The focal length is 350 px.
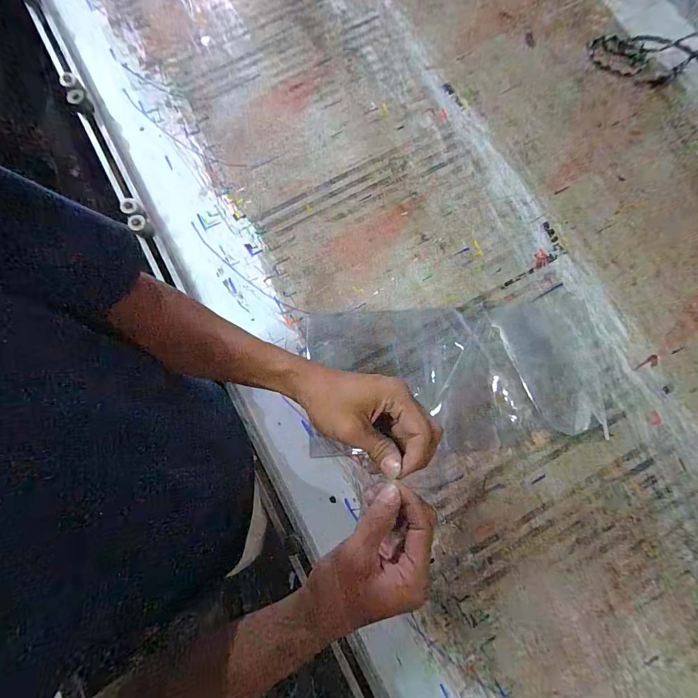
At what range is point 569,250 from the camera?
643 mm

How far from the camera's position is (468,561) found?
1.765ft

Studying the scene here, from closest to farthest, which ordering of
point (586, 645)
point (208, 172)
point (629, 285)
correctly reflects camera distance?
point (586, 645)
point (629, 285)
point (208, 172)

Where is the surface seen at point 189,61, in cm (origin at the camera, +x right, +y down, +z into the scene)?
(-32.7, -59.0, 74.8)

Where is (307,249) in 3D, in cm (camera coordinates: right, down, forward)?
(-7.7, -18.2, 66.1)

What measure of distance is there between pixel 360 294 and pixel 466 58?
22.00 inches

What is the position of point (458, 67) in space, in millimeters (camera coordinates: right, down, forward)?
(226, -573, 733)

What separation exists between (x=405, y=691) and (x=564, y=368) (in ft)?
1.831

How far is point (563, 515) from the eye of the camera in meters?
0.546

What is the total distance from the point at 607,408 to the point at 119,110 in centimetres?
107.4

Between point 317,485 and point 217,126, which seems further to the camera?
point 217,126

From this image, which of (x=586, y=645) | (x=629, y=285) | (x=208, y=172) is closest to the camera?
(x=586, y=645)

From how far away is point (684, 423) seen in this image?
1.866ft

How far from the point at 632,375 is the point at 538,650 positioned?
458mm

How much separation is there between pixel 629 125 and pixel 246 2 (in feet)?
2.696

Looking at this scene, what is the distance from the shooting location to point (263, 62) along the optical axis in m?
0.744

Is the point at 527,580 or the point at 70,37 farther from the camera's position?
the point at 70,37

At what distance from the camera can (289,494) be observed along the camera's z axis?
558 mm

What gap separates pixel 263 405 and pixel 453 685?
50.7 centimetres

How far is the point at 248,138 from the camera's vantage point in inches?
28.02

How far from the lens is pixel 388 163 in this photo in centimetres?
68.9

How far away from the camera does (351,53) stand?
0.754 meters

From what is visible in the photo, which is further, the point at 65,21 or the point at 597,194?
the point at 65,21
